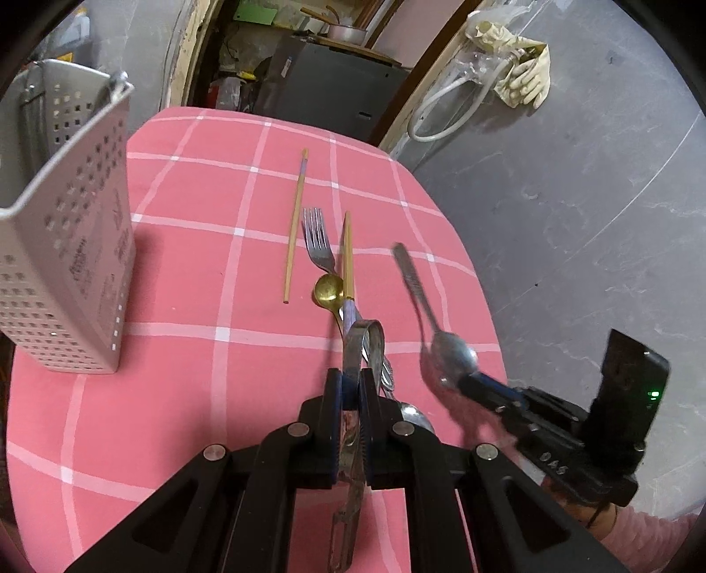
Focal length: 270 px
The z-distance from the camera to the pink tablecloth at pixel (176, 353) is 14.7 cm.
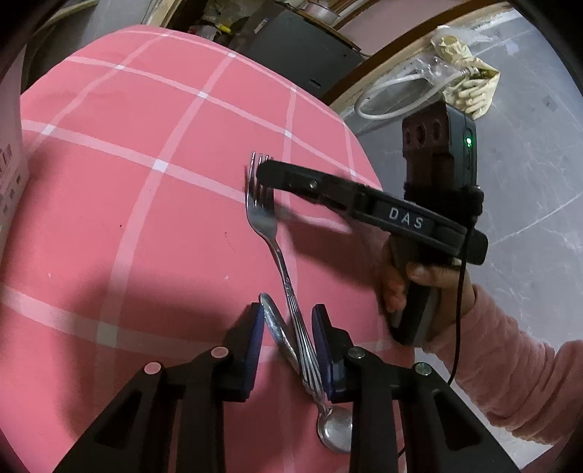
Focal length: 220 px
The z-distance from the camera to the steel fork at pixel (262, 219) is 15.4 cm.
